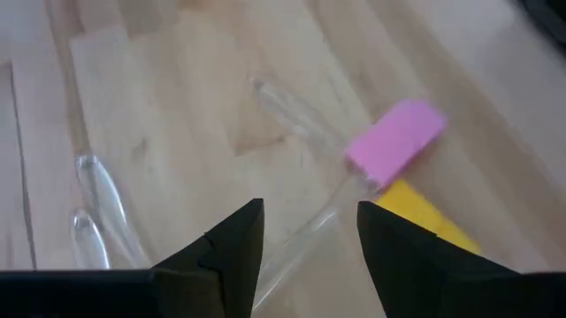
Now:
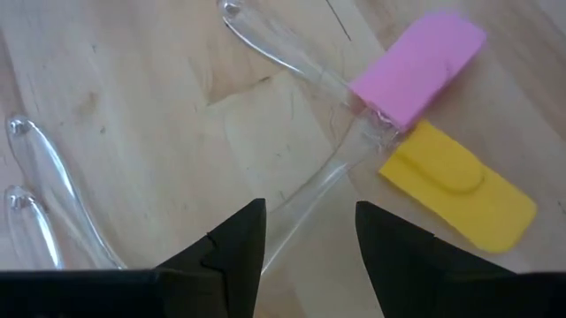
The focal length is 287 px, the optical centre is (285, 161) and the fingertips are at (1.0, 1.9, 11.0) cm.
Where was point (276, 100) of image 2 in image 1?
[288, 156]
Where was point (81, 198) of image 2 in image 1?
[129, 221]
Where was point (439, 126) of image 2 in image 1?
[412, 185]
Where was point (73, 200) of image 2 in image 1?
[123, 222]
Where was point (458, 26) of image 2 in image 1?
[426, 112]
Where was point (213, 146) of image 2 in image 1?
[236, 188]
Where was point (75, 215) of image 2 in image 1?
[123, 233]
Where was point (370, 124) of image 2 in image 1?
[359, 179]
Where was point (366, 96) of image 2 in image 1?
[357, 159]
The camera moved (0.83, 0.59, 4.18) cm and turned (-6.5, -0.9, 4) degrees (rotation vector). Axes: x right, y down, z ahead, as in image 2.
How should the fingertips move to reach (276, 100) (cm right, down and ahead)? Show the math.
Match in image 1: (288, 156)
Lens distortion: small
Corrected for the turn = (288, 156) rotated by (6.5, 0.9, -4) degrees = (291, 123)
Shift in y = 123 − 100 = 23 px
Pixels from centre = 123 − 161 = -38 px
Depth = (focal length × move down − pixels from centre × move ahead) / shift = (287 × 0.59 − (-38) × 4.18) / 23 = (169.33 − (-158.84)) / 23 = 328.17 / 23 = 14.3 cm
Right of the camera = (x − centre x) × depth / focal length = (276 − 285) × 14.3 / 287 = -0.4 cm
Down from the camera = (y − centre y) × depth / focal length = (100 − 161) × 14.3 / 287 = -3.0 cm
From the fingertips = (right, down, depth) − fingertips = (-0.4, -3.0, 14.3) − (1.0, 1.9, 11.0) = (-1.4, -4.9, 3.3) cm
Between the fingers? no
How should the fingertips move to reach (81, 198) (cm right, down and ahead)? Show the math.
Match in image 1: (129, 221)
Lens distortion: small
Corrected for the turn = (129, 221) rotated by (6.5, 0.9, -4) degrees = (141, 198)
Shift in x = 141 − 81 = 60 px
Pixels from centre = 141 − 285 = -144 px
Depth = (focal length × move right − pixels from centre × move ahead) / shift = (287 × 0.83 − (-144) × 4.18) / 60 = (238.21 − (-601.92)) / 60 = 840.13 / 60 = 14.0 cm
Right of the camera = (x − centre x) × depth / focal length = (81 − 285) × 14.0 / 287 = -10.0 cm
Down from the camera = (y − centre y) × depth / focal length = (198 − 161) × 14.0 / 287 = 1.8 cm
From the fingertips = (right, down, depth) − fingertips = (-10.0, 1.8, 14.0) − (1.0, 1.9, 11.0) = (-11.0, -0.1, 3.0) cm
Between the fingers? no
